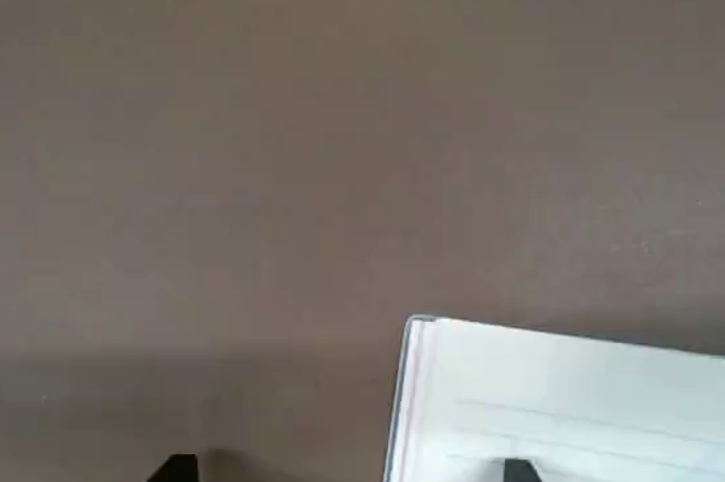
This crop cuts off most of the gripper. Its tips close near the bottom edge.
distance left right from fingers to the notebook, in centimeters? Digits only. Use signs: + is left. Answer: -8.6
